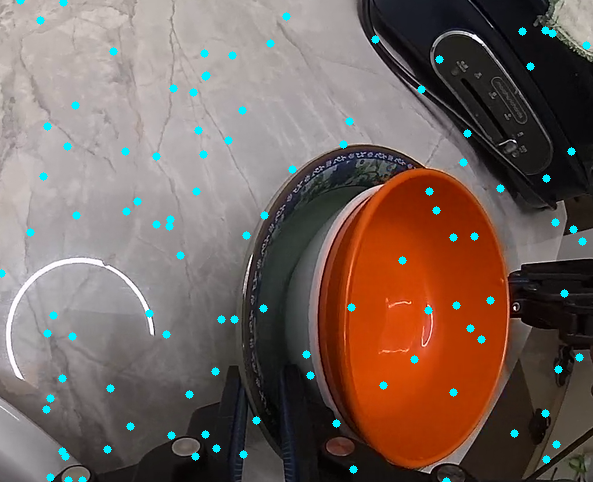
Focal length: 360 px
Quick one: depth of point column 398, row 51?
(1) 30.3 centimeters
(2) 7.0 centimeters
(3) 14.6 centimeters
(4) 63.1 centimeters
(1) 30.3 centimeters
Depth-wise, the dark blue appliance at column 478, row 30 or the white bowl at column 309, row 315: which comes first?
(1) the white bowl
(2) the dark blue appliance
(1) the white bowl
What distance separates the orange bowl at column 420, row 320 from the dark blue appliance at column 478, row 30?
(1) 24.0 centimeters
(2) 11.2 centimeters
(1) 24.0 centimeters
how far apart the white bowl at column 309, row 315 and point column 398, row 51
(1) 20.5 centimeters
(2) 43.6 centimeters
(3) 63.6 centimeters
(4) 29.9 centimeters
(4) 29.9 centimeters
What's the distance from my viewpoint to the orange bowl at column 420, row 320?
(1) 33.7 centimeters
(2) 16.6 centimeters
(2) 16.6 centimeters
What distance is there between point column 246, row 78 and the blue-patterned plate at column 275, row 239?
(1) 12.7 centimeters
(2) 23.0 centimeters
(1) 12.7 centimeters
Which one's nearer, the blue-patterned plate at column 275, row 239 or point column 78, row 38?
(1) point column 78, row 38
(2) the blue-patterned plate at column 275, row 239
(2) the blue-patterned plate at column 275, row 239
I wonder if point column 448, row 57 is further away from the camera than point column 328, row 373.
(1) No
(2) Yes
(2) Yes
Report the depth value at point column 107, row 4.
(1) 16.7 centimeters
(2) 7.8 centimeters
(1) 16.7 centimeters
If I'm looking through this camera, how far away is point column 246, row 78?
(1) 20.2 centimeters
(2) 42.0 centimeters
(1) 20.2 centimeters
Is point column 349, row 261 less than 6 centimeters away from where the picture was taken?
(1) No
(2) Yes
(1) No
